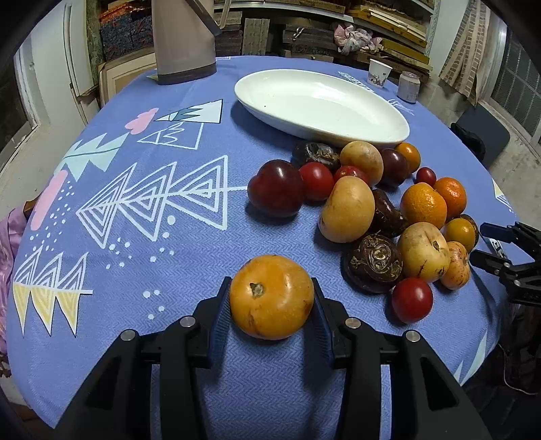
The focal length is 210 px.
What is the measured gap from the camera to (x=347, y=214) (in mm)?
119

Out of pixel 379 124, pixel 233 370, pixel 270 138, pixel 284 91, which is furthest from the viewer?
pixel 284 91

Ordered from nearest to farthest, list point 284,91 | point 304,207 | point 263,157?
point 304,207 → point 263,157 → point 284,91

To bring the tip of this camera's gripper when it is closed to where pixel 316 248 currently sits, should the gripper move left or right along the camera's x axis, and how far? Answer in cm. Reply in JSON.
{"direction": "right", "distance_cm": 3.2}

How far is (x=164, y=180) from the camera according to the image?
0.173 metres

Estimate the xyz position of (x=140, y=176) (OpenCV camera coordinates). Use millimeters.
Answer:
(-132, -54, 175)

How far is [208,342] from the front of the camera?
67 mm

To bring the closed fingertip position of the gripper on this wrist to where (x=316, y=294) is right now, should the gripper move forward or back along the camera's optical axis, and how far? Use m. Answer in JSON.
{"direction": "back", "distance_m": 0.031}

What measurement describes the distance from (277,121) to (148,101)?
0.985 feet

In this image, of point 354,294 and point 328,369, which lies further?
point 354,294

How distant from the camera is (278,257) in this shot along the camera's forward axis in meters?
0.106

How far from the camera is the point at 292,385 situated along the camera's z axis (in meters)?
0.092

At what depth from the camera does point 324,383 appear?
0.092m

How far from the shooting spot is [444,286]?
0.129m

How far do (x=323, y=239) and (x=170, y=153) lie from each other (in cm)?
17.9

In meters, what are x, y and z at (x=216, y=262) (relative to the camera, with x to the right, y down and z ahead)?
(-0.036, 0.021, 0.133)

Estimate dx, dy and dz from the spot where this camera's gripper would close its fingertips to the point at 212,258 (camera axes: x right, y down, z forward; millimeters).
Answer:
(-39, -16, 4)

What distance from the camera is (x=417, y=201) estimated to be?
0.449ft

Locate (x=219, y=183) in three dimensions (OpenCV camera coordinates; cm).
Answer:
(-4.5, -4.1, 17.3)

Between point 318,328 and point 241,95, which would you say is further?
point 241,95

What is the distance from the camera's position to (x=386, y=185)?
190mm

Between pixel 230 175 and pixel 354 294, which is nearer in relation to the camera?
pixel 354 294

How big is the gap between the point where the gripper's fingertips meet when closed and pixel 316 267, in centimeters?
3.3

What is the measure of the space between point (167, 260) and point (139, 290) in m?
0.030

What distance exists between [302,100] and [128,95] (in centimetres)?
40.3

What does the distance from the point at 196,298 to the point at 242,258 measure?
0.133 feet

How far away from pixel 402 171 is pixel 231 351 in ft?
0.684
